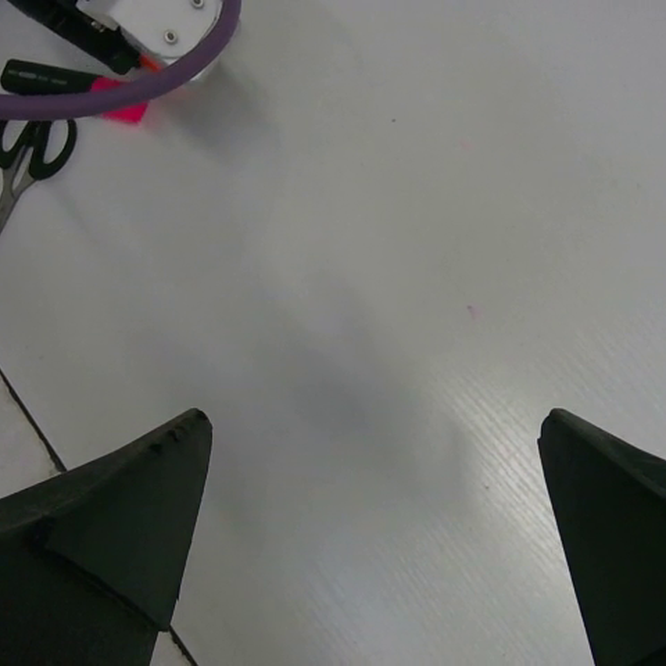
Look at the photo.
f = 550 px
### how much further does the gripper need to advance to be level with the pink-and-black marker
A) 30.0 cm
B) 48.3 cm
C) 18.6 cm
A

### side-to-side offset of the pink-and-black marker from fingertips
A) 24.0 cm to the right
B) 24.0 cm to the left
B

